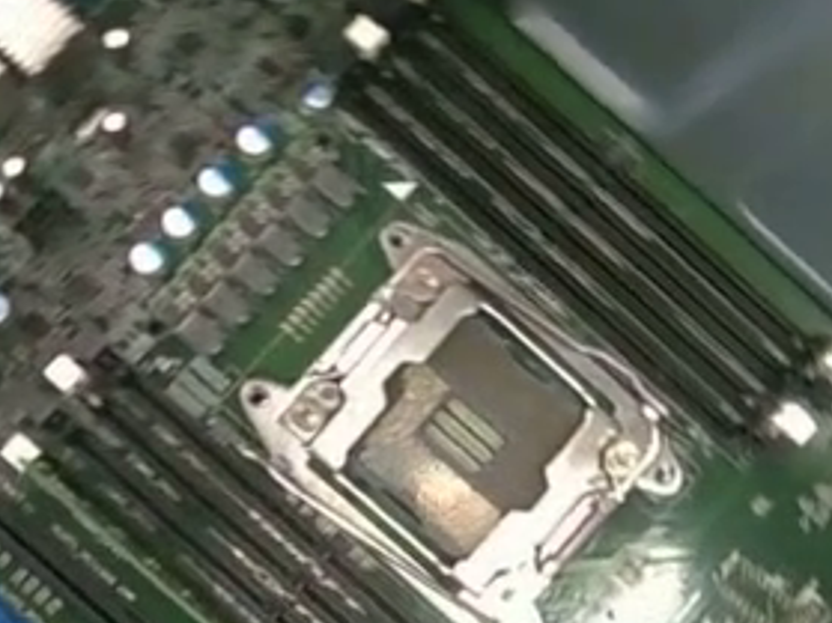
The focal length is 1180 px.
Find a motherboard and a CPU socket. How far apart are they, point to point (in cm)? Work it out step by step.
Motherboard: pixel (290, 427), depth ≈ 30.7 cm
CPU socket: pixel (454, 430), depth ≈ 31.1 cm
Offset in the image plane ≈ 4.3 cm
Depth offset = 31.1 − 30.7 = 0.4 cm
Straight-line distance = √(offset in the image plane² + depth offset²) = √(4.3² + 0.4²) = 4.3 cm
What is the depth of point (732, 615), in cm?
31.4
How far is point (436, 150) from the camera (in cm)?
31.4
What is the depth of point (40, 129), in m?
0.310
